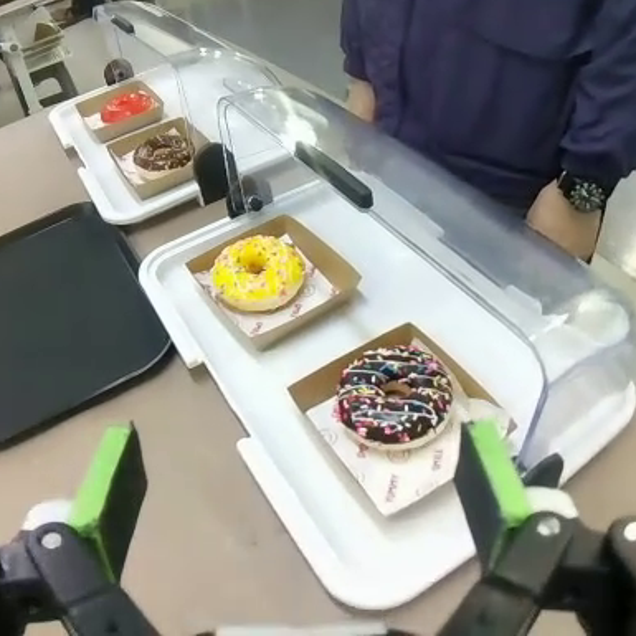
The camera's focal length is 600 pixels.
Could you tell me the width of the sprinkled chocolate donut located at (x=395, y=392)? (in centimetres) roughly 8.9 cm
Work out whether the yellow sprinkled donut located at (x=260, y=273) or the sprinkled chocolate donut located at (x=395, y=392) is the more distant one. the yellow sprinkled donut
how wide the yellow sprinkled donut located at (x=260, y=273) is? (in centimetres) roughly 9.2 cm
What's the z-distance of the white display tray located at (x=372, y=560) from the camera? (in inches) roughly 15.1 in
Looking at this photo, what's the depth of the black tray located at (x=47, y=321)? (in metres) roughly 0.633 m
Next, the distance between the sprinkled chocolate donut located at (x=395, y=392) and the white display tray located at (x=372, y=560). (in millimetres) roughly 137 mm
